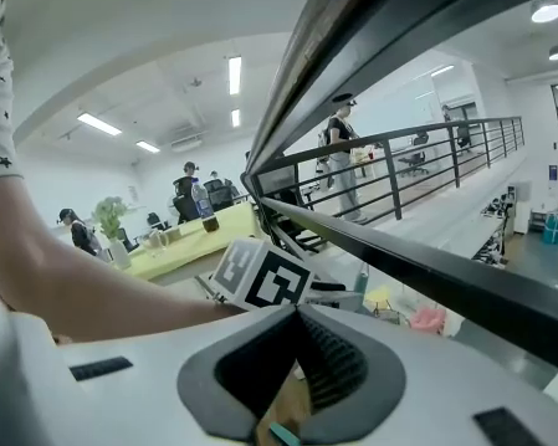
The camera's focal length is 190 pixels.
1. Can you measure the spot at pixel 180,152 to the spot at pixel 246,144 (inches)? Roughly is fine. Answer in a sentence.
The actual distance between the spot at pixel 180,152 and the spot at pixel 246,144 is close to 83 in.
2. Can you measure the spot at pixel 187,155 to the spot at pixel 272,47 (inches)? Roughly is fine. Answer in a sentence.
The actual distance between the spot at pixel 187,155 and the spot at pixel 272,47 is close to 156 in.
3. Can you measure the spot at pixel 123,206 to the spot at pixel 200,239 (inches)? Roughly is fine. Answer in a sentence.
The actual distance between the spot at pixel 123,206 and the spot at pixel 200,239 is close to 15 in.
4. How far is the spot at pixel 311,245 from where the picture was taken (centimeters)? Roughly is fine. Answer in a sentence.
From the viewpoint of this photo, the spot at pixel 311,245 is 184 cm away.
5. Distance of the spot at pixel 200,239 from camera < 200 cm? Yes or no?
Yes
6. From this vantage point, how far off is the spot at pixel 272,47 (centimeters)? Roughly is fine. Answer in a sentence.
Along the camera's viewing axis, the spot at pixel 272,47 is 292 cm out.
